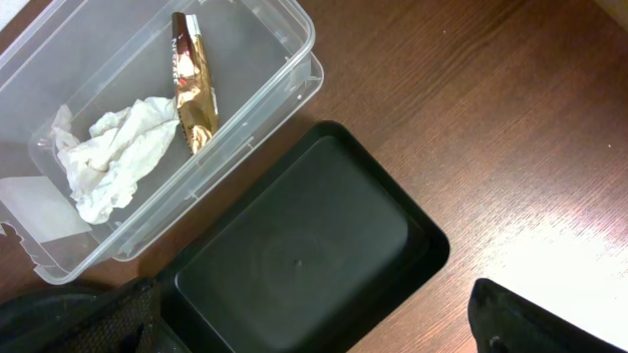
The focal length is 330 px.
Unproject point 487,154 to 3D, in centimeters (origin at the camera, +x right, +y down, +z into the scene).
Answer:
(18.6, -2.3, 35.0)

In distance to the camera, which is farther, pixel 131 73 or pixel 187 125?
pixel 131 73

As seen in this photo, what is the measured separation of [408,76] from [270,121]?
161 mm

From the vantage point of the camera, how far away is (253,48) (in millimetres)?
373

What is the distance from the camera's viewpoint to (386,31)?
14.23 inches

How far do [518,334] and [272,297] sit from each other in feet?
1.052

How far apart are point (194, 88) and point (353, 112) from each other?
0.170m

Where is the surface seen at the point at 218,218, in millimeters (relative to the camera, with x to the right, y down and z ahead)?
(-109, 47, 369)

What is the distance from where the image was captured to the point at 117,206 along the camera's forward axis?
0.353 metres

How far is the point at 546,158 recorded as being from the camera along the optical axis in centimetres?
34.5

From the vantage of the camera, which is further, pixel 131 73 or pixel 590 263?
pixel 131 73

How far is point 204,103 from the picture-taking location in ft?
1.113

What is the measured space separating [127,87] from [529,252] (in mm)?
491

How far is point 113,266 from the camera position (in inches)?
15.03

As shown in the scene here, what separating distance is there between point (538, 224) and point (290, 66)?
0.996ft

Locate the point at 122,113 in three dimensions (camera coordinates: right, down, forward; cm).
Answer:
(-21.6, -7.1, 36.3)

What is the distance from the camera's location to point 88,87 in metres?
0.388

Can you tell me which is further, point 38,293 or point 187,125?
point 38,293

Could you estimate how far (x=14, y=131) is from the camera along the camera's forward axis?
14.09 inches

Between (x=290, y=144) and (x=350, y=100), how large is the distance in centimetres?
8.3

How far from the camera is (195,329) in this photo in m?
0.370
